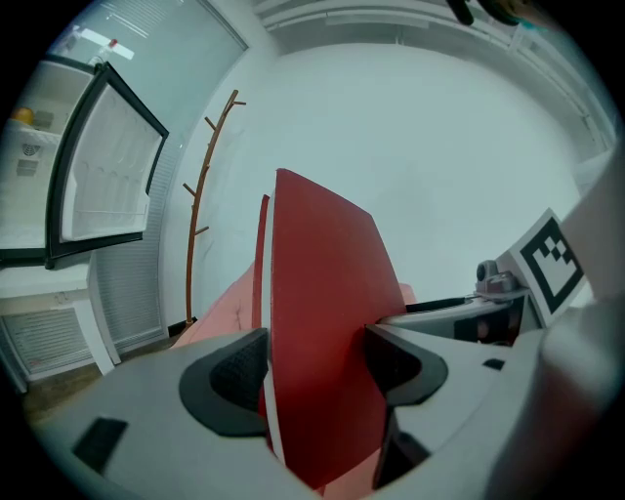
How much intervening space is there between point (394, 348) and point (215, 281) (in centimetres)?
105.2

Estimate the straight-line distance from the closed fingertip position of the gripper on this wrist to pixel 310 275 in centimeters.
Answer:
3.7

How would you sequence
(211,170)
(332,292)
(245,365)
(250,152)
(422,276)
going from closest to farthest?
(245,365), (332,292), (422,276), (250,152), (211,170)

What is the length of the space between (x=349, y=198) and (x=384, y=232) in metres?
0.20

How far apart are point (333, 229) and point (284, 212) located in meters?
0.05

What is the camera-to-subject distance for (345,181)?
0.60 metres

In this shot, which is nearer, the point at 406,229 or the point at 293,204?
the point at 293,204

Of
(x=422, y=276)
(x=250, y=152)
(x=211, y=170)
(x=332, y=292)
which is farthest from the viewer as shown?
(x=211, y=170)

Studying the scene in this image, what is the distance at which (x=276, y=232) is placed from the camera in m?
0.11

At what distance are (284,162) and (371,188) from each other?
463mm

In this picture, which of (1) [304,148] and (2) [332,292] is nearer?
(2) [332,292]

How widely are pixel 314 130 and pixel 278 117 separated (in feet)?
1.02

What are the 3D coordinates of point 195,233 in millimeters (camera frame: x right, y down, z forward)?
(-660, -99, 683)

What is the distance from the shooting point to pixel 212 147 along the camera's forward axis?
60.0cm

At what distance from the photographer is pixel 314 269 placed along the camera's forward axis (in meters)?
0.11

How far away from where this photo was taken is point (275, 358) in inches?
2.99

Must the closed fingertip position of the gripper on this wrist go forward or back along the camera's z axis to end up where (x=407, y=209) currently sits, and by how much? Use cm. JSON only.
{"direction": "forward", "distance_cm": 40.8}

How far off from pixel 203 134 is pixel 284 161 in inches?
24.22

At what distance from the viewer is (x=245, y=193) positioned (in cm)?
76.9

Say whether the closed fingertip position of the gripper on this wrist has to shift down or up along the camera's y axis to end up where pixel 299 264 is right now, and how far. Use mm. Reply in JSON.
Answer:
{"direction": "up", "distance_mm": 44}

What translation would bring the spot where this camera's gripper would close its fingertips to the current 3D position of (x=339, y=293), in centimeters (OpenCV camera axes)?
(1.2, -2.0, 0.6)

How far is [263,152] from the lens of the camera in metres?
0.74

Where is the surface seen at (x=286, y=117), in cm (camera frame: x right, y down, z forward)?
(-17.1, -81.1, 69.8)

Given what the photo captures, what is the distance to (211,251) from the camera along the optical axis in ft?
2.81

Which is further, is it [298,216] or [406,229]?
[406,229]

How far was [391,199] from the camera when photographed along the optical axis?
53.9 cm

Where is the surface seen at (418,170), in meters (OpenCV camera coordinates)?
(0.435, -0.343, 0.497)
